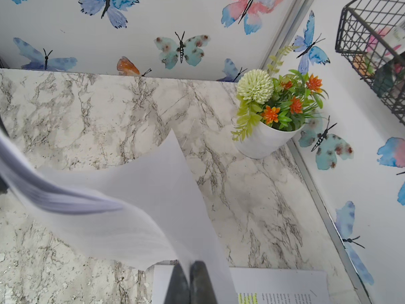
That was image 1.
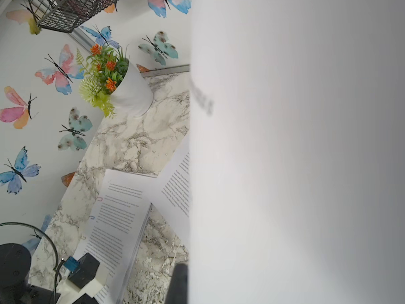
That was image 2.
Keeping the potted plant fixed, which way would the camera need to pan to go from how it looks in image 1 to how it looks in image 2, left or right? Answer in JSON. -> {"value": "right"}
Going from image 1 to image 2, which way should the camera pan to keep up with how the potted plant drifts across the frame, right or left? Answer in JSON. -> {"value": "left"}
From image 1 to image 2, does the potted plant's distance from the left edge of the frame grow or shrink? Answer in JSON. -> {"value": "shrink"}
